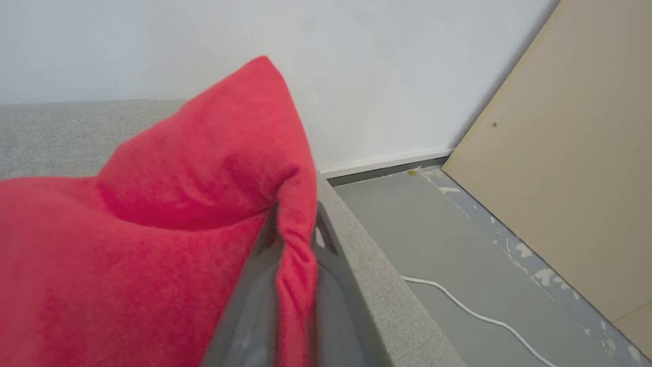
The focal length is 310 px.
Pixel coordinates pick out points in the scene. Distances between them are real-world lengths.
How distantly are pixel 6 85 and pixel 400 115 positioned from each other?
0.64 metres

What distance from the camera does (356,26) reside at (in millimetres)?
488

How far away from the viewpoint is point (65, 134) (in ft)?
0.70

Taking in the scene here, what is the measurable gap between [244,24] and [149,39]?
11.9 cm

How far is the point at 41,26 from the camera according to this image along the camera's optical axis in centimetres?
29.3

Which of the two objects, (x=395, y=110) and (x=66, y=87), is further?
(x=395, y=110)

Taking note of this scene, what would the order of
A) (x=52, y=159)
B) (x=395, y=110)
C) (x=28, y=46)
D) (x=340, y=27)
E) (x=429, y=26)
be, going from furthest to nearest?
(x=395, y=110) → (x=429, y=26) → (x=340, y=27) → (x=28, y=46) → (x=52, y=159)

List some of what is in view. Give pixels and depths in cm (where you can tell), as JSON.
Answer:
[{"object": "white cable", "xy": [499, 323]}, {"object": "grey floor", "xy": [437, 252]}, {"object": "white wall", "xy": [158, 16], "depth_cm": 34.8}, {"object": "garment", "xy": [96, 265]}, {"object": "beige panel", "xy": [605, 141]}]

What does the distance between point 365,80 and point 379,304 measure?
460 millimetres

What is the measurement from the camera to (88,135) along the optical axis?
221 millimetres

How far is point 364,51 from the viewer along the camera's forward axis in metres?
0.52

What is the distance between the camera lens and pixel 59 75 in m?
0.33

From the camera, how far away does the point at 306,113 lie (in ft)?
1.80

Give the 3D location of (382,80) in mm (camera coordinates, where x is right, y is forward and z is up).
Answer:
(105, 586, 193)

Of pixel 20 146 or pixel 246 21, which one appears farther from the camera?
pixel 246 21

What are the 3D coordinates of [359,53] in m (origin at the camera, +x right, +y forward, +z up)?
(0.056, 0.522, 0.218)

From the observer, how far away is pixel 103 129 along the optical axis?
0.23 meters

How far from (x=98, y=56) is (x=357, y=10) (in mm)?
357
